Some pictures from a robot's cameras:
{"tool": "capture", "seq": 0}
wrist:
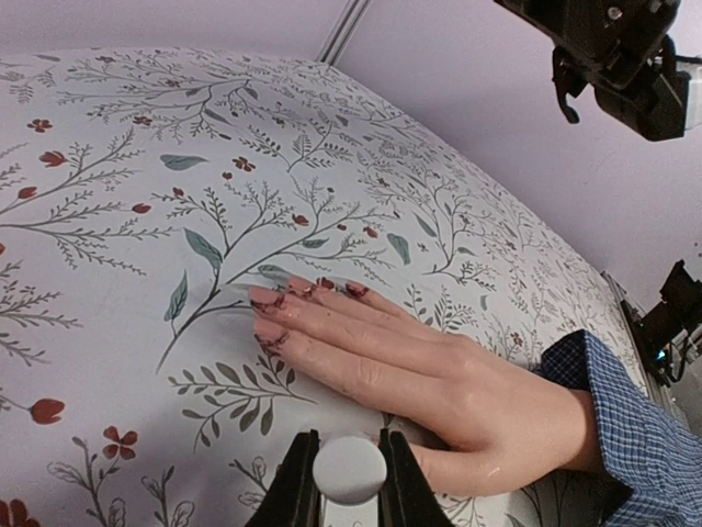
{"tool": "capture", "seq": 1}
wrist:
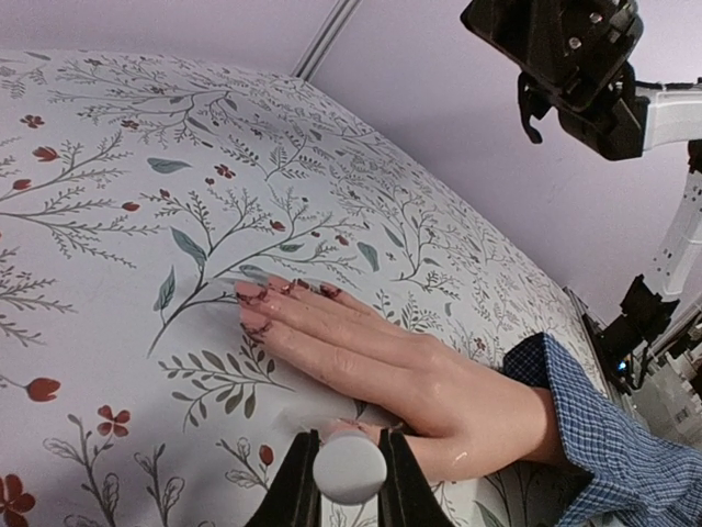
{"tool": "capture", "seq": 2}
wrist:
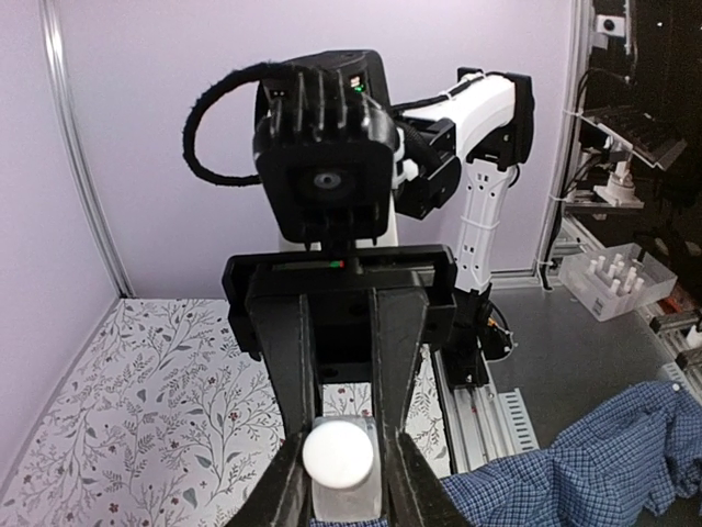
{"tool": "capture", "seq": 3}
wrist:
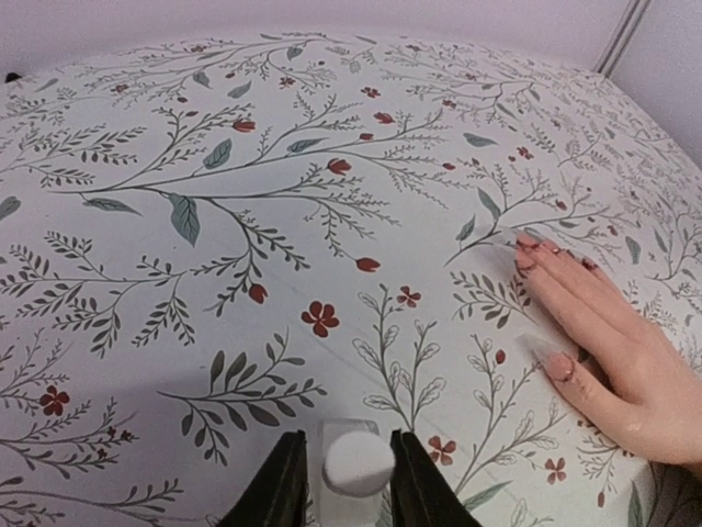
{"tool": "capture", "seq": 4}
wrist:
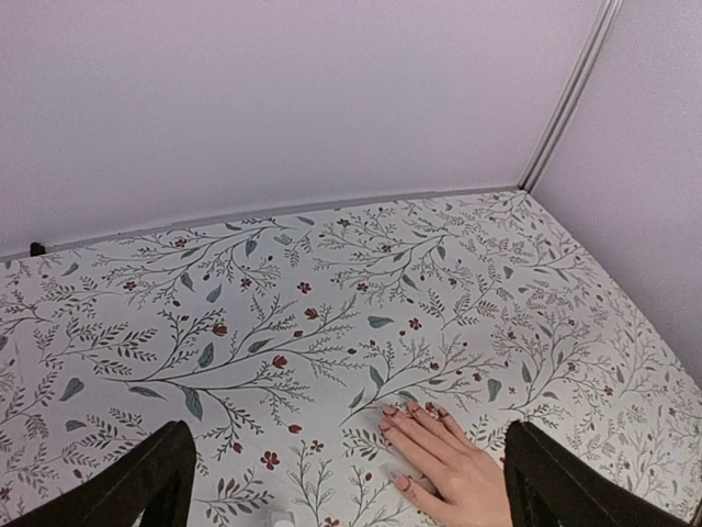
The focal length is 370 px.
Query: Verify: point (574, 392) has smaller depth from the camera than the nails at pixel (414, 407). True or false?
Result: False.
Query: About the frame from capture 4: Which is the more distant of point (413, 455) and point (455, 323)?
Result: Point (455, 323).
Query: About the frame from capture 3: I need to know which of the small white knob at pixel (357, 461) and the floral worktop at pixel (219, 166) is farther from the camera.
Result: The floral worktop.
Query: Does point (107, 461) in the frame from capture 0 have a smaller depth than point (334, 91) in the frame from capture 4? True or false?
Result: True.
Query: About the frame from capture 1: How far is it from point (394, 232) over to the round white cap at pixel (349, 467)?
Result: ~293 millimeters.
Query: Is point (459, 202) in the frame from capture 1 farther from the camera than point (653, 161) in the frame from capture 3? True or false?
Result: True.
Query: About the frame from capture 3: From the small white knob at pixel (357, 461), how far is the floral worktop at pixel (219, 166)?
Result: ~188 millimeters.
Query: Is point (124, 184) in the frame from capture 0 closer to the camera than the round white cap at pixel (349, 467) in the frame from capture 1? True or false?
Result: False.
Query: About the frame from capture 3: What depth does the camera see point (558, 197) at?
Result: ~261 millimeters.
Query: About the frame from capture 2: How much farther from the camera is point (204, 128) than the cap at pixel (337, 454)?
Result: ~581 millimeters.
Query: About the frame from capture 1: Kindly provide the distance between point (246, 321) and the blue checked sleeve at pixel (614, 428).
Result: ~240 millimeters.
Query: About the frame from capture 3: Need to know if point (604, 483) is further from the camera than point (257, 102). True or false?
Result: False.
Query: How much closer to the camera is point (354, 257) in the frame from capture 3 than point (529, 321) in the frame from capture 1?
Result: 206 millimeters.
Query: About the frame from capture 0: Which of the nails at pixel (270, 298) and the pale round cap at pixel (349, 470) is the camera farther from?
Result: The nails.
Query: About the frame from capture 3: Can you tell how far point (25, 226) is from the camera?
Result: ~161 millimeters.
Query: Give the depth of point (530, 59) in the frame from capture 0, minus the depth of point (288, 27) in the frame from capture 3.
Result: 196 millimeters.
